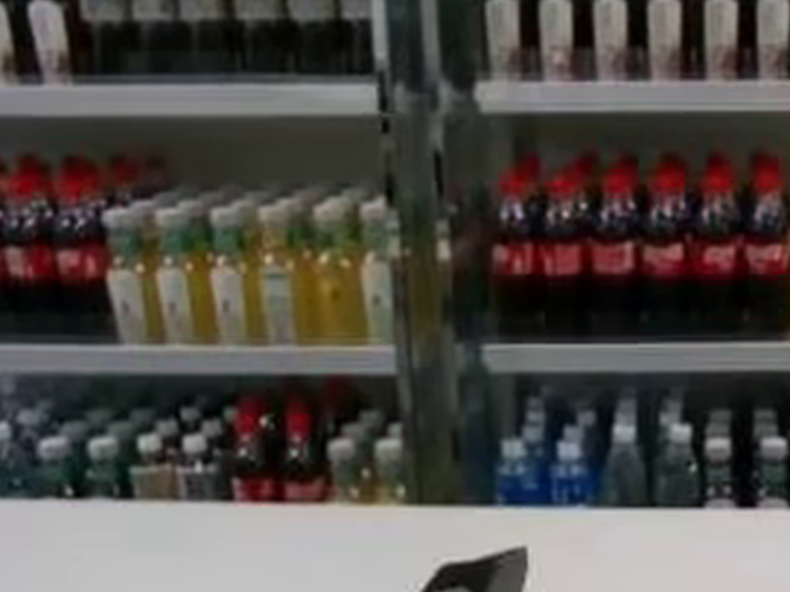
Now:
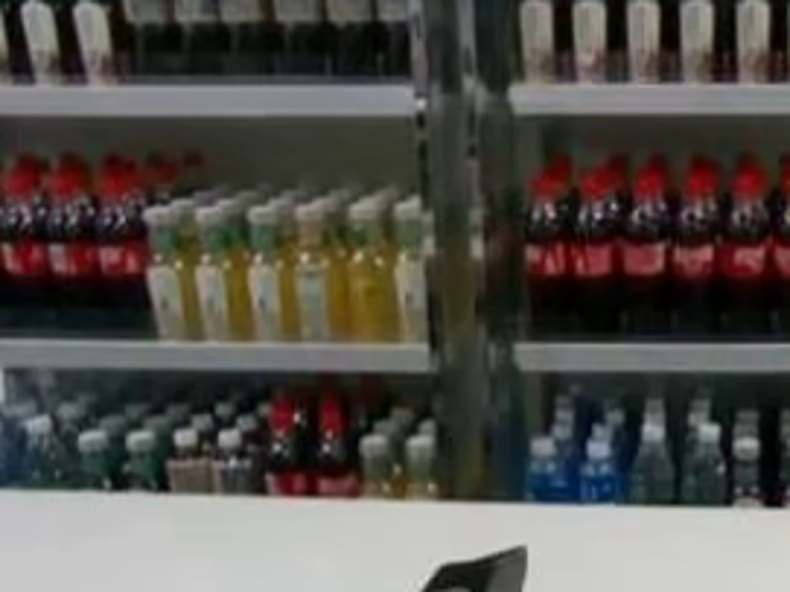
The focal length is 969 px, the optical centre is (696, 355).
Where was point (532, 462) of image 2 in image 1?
[502, 464]
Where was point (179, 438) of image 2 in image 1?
[142, 444]
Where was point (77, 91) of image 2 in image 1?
[32, 91]
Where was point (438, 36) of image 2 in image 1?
[402, 34]
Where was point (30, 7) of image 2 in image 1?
out of view
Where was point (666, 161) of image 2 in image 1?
[635, 160]
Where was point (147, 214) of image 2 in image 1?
[106, 216]
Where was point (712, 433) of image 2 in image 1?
[684, 433]
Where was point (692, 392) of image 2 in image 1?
[664, 392]
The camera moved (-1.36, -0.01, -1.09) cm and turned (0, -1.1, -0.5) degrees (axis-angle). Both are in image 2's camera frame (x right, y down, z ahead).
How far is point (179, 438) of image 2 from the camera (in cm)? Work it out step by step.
Same point in image 1: (142, 444)
Lens distortion: small
Without the rotation = (142, 444) rotated by (0, 1.1, 0.5) degrees = (166, 438)
Parallax in x = 166 − 179 = -13 px
Pixels from centre = 166 − 696 = -530 px
Depth = (focal length × move right − pixels from centre × move ahead) ÷ parallax = (969 × (-1.36) − (-530) × (-1.09)) ÷ (-13) = (-1317.84 − 577.7) ÷ (-13) = -1895.54 ÷ (-13) = 145.8 cm
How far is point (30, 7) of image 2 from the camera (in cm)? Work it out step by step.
Same point in image 1: out of view, so can't triangulate
Depth by eye ≈ 133.2 cm
